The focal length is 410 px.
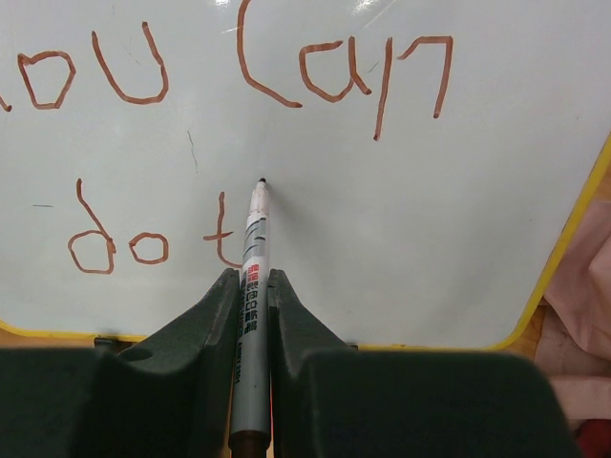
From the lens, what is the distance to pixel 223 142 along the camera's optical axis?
190mm

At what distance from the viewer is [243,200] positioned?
0.683 ft

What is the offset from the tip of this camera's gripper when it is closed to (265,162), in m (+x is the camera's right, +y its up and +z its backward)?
(-0.001, 0.051, -0.048)

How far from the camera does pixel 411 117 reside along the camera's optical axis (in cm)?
18.5

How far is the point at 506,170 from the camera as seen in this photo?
20.0 centimetres

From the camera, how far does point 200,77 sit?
0.173 metres

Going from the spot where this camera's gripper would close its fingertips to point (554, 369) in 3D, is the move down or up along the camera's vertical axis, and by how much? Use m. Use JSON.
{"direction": "down", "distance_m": 0.078}

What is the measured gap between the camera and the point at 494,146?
19.3cm

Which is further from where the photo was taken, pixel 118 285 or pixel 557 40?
pixel 118 285

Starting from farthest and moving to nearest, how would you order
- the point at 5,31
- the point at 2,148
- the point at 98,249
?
1. the point at 98,249
2. the point at 2,148
3. the point at 5,31

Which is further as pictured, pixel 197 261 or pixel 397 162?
pixel 197 261

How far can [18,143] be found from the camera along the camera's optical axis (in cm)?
18.7

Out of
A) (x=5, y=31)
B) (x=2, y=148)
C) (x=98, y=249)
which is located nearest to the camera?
(x=5, y=31)

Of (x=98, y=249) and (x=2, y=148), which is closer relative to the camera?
(x=2, y=148)

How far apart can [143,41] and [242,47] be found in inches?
1.62

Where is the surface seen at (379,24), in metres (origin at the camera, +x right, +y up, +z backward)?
(0.029, 0.081, -0.163)

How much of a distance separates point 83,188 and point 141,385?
0.190 metres

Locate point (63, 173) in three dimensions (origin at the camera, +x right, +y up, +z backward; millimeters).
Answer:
(-122, 28, -196)

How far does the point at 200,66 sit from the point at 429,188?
12.1cm

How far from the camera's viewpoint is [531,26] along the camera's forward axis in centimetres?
16.5

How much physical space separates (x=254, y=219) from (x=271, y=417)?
0.094m

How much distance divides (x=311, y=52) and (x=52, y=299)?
213 mm

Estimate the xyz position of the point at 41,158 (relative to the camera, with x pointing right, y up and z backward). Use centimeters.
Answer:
(-13.1, 3.5, -19.2)

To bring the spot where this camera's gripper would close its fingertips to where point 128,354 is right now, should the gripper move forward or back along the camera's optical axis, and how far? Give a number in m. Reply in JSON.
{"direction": "back", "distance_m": 0.078}

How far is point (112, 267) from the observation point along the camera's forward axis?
0.759 ft

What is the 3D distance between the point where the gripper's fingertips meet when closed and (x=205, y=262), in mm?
92

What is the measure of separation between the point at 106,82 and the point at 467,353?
7.32 inches
